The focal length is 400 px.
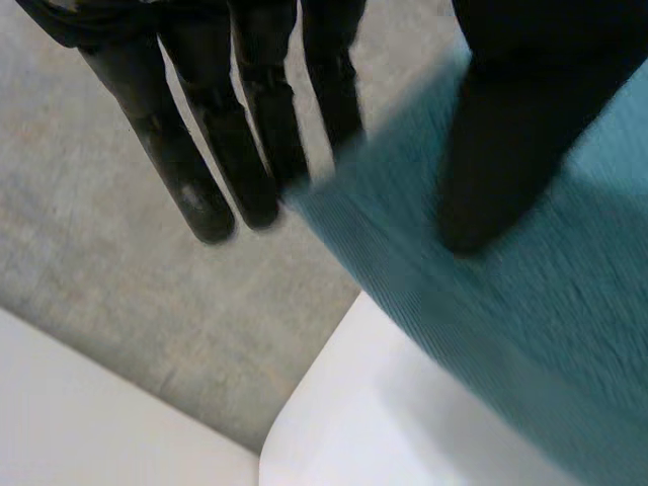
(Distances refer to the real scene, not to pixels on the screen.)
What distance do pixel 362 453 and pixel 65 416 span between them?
26.6cm

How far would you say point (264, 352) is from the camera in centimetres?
48.7

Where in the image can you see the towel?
[527,325]

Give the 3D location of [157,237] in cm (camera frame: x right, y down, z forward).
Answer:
(-19.4, -1.0, 46.0)

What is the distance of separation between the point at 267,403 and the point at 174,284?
0.609 ft

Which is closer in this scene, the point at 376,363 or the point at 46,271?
the point at 376,363

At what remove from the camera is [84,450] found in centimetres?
32.8

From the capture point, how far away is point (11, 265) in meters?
0.44

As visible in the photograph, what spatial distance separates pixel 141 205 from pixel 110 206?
0.03 metres

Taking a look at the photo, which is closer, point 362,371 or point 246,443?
point 362,371

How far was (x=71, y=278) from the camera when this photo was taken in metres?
0.45

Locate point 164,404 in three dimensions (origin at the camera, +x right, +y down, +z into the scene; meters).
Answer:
(-0.183, 0.180, 0.450)

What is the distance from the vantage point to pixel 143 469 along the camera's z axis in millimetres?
345

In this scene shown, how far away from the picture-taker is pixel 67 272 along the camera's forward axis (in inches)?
17.62

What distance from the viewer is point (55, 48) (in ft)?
1.42

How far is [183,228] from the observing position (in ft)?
1.52

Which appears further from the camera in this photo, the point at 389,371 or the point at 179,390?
the point at 179,390

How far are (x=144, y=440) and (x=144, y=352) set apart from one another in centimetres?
11.5
